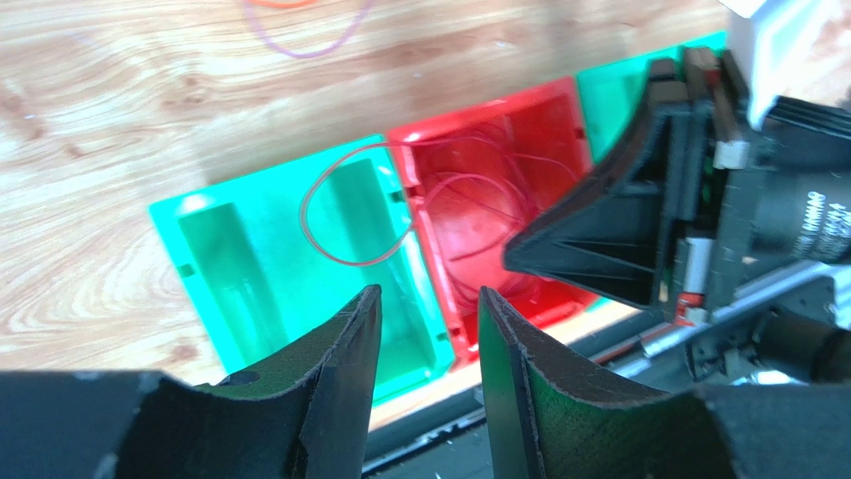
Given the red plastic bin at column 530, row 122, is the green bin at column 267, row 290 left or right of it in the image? left
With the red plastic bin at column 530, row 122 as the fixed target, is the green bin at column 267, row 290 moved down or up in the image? up
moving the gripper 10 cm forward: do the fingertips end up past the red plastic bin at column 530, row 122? No
